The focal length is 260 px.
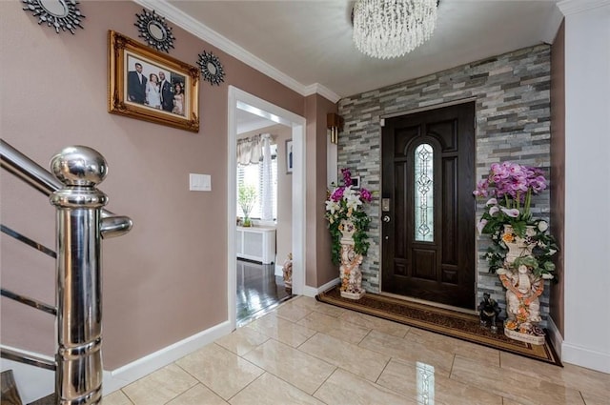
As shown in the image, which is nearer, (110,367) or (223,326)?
(110,367)

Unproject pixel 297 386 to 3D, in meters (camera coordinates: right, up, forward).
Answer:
(-0.05, -1.18, 1.65)

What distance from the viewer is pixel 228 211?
7.64ft

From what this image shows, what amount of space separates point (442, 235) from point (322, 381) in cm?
199

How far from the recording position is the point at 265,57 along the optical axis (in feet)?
8.38

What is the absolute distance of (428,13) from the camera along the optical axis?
63.7 inches

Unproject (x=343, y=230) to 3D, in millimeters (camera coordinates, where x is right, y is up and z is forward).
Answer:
(467, -335, 3121)

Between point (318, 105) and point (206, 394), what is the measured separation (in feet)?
9.94

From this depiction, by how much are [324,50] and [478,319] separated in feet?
9.84

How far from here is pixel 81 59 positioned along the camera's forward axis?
1.52 m

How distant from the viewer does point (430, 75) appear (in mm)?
2881

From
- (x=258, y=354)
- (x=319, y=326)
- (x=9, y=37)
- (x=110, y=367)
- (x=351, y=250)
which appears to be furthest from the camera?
(x=351, y=250)

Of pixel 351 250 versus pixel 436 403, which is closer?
pixel 436 403

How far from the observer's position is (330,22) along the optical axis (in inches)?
81.2

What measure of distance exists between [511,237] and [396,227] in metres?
1.13

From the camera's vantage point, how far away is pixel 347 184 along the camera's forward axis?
130 inches

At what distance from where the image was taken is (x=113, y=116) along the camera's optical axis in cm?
165

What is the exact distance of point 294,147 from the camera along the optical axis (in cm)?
329

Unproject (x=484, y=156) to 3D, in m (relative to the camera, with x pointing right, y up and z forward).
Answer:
(1.80, 0.46, 2.58)

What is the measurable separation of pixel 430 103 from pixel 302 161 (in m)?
1.59

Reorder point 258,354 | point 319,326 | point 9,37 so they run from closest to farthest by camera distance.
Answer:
point 9,37
point 258,354
point 319,326

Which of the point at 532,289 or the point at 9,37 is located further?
the point at 532,289

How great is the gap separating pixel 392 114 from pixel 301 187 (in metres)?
1.42
